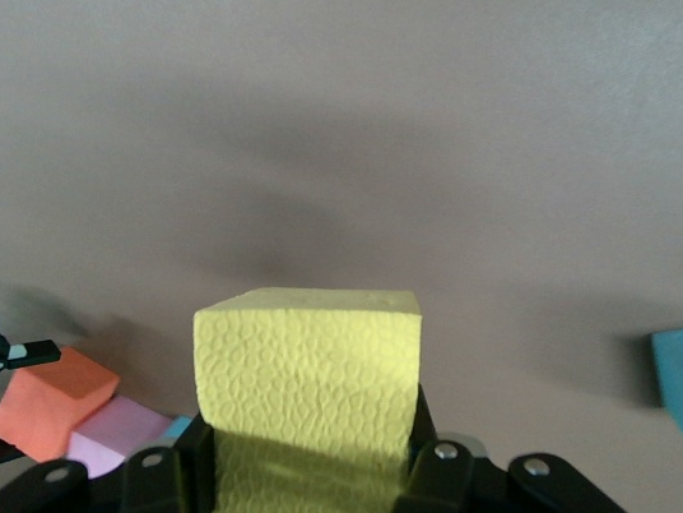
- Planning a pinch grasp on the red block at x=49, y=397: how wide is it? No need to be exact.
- Just about 64 mm.
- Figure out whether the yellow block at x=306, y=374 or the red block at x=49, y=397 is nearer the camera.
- That's the yellow block.
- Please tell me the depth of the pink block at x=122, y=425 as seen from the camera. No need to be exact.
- Depth: 415 mm.
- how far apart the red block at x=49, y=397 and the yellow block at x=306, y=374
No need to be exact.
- Estimated: 372 mm.
